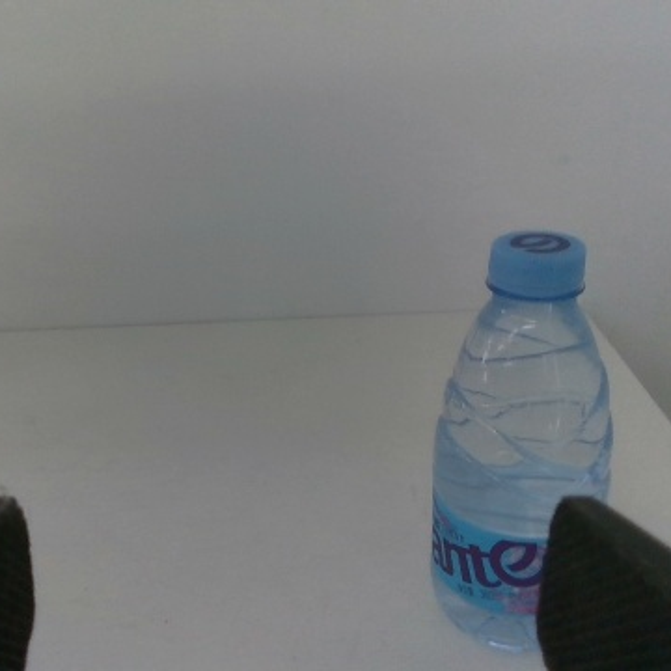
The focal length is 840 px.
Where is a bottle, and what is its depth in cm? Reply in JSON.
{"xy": [522, 448], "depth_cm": 29.2}
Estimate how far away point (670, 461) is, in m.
0.455
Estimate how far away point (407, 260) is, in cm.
62.7
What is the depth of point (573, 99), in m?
0.570
